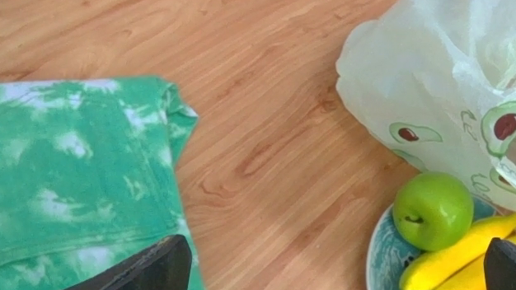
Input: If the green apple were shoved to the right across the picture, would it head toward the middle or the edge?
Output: the edge
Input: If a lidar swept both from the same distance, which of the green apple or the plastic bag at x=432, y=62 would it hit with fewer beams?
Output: the green apple
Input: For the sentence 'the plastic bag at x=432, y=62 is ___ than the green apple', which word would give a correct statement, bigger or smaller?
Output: bigger
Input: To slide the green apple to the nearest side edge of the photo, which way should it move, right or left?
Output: right
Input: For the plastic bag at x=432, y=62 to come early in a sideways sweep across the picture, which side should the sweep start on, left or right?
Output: right
